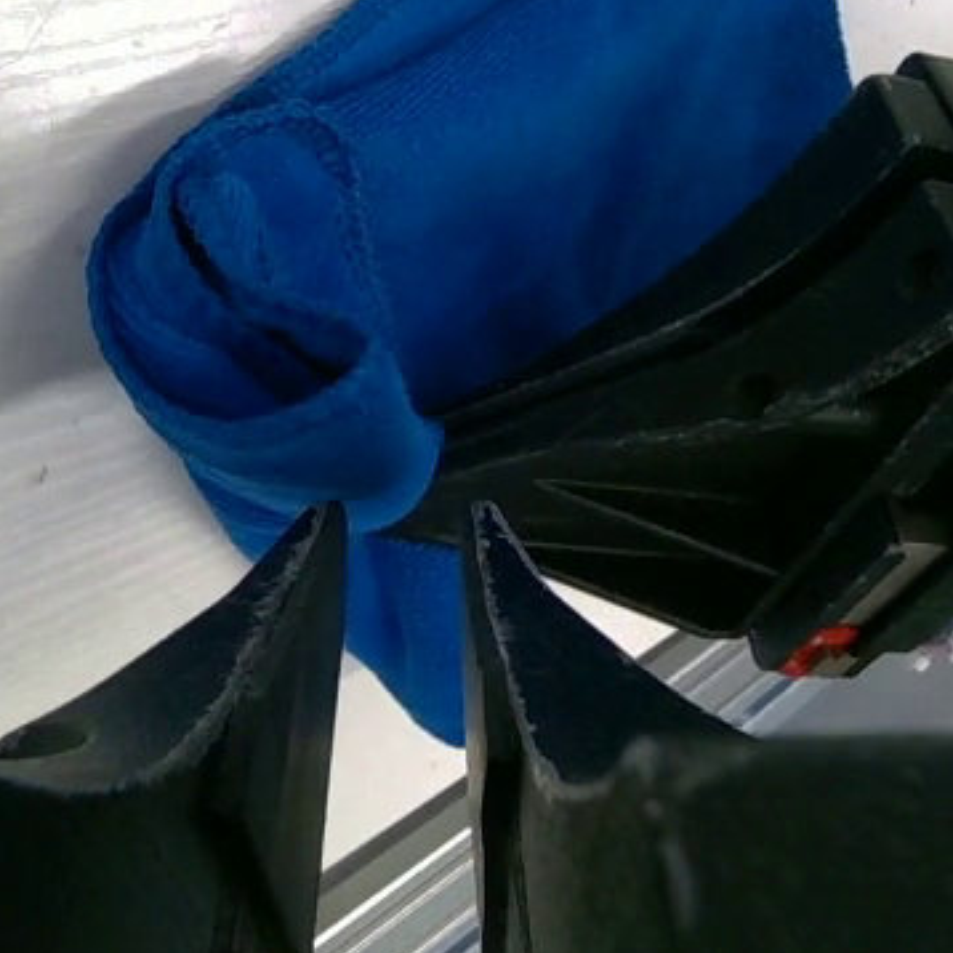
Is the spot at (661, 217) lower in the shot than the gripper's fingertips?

no

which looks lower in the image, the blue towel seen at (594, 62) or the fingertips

the fingertips

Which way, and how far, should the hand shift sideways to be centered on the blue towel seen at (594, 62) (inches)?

right by 1.4 inches

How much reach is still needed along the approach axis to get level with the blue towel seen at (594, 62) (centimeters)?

9.3 centimeters

